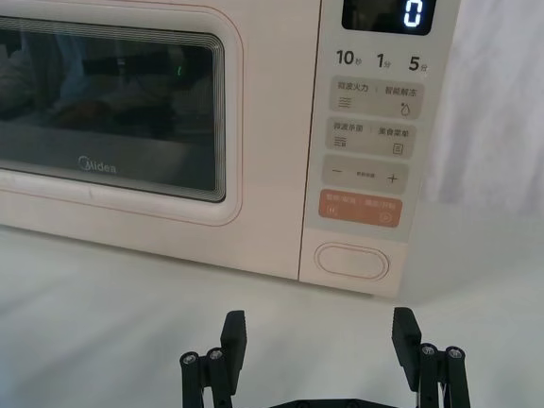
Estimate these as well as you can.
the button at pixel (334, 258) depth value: 0.29 meters.
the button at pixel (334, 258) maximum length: 0.06 meters.
